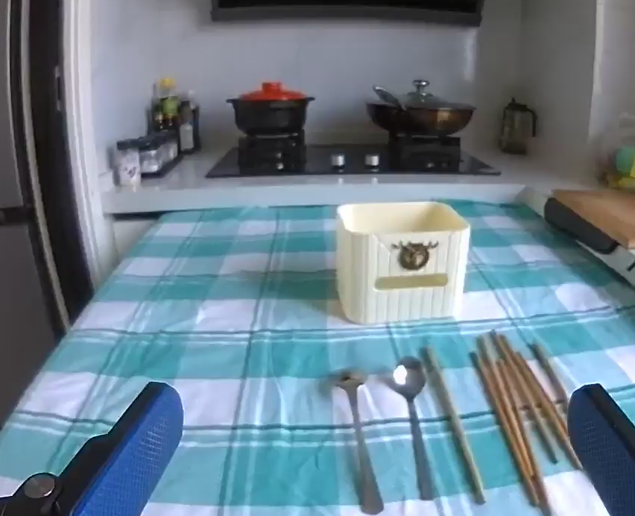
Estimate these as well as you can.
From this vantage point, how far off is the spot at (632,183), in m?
0.956 m
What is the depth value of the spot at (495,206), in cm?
103.9 cm
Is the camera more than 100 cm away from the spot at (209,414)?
no
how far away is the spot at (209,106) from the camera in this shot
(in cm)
150.5 cm
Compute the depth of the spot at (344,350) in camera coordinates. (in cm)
54.3 cm
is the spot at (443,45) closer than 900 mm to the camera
no
